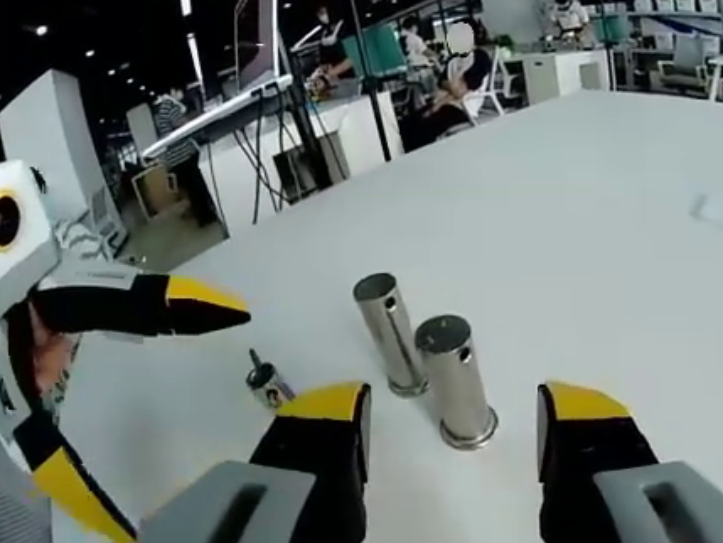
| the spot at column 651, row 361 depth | 0.13 meters |
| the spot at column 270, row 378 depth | 0.13 meters |
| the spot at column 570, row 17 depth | 2.78 meters |
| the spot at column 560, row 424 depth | 0.07 meters |
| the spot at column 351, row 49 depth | 1.56 meters |
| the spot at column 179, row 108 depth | 2.98 meters |
